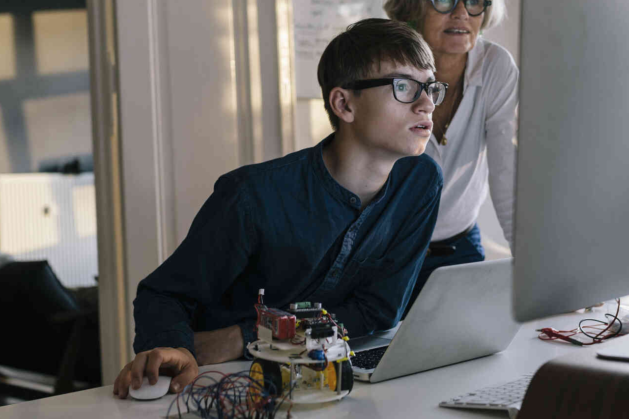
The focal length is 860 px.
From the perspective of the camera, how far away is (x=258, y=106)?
2.71 metres

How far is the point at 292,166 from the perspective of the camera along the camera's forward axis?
145 cm

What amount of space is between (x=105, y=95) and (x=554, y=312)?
1.95 meters

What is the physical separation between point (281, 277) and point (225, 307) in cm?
12

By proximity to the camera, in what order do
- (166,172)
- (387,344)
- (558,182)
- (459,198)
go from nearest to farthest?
(558,182) < (387,344) < (459,198) < (166,172)

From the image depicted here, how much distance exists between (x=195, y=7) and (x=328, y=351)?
177 centimetres

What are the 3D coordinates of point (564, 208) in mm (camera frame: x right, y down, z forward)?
(226, -1, 764)

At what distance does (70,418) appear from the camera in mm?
1063

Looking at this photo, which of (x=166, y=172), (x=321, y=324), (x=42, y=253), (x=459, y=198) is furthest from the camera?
(x=42, y=253)

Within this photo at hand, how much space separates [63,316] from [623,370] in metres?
2.79

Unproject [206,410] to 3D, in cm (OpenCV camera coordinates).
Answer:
(-12, 23, 98)

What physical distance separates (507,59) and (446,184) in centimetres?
36

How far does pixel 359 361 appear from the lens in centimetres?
123

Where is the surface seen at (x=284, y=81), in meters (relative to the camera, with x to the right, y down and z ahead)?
(-0.10, -0.42, 2.77)

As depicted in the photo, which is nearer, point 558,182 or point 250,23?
point 558,182

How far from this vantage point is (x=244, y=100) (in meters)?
2.69

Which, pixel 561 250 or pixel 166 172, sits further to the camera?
pixel 166 172

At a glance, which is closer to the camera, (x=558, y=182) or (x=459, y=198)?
(x=558, y=182)

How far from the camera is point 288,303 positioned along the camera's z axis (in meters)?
1.47

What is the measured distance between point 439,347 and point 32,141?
582 centimetres

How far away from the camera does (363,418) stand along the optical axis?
3.25ft

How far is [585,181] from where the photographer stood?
78 cm

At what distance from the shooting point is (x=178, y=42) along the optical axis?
254cm
